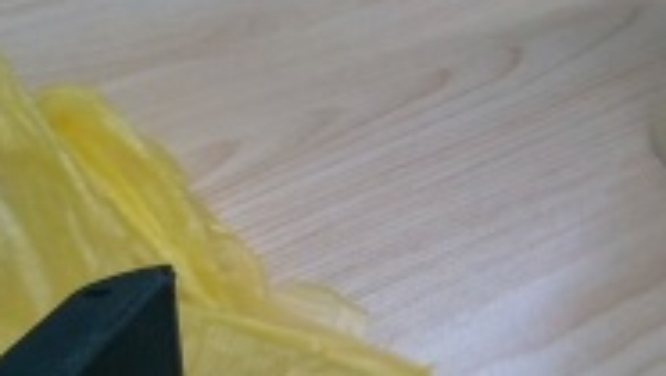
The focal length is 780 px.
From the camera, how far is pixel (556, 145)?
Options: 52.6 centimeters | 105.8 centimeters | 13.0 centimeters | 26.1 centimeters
26.1 centimeters

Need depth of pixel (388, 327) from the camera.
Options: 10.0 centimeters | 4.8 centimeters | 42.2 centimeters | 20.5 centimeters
20.5 centimeters

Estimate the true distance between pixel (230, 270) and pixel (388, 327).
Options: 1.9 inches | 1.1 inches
1.9 inches

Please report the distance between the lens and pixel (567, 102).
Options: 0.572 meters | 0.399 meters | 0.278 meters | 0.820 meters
0.278 meters

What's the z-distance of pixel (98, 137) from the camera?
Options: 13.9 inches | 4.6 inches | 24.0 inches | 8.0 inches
8.0 inches

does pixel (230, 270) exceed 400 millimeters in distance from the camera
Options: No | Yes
No

